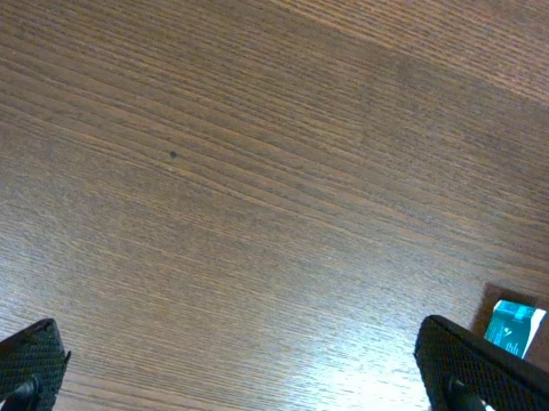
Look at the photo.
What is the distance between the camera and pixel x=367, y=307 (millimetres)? approximately 240 millimetres
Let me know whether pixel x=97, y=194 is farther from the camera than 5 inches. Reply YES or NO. YES
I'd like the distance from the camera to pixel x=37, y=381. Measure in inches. approximately 3.1 inches
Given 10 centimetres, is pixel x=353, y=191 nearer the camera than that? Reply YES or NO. NO
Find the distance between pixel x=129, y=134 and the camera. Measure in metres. approximately 0.201 metres
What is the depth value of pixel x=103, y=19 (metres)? approximately 0.188 metres
